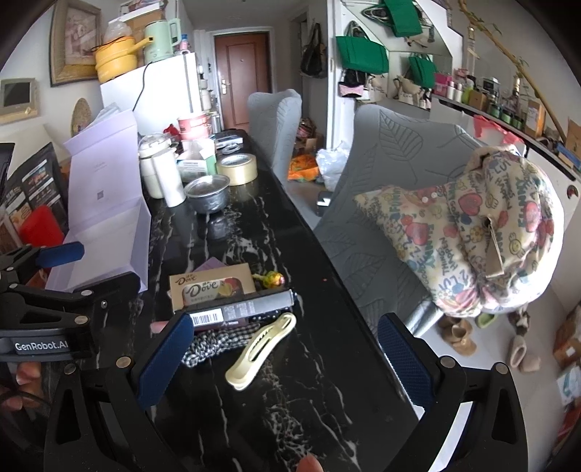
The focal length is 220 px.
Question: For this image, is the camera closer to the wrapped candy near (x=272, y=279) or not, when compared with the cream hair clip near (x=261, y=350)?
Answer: No.

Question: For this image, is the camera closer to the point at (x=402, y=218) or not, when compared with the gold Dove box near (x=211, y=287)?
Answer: No.

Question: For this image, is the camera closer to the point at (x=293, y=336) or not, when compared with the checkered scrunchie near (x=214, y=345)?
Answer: No.

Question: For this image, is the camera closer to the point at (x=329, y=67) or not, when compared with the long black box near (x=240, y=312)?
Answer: No.

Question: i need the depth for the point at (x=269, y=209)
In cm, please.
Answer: 43.5 cm.

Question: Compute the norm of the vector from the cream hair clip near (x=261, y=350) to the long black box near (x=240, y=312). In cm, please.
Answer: 4.4 cm.

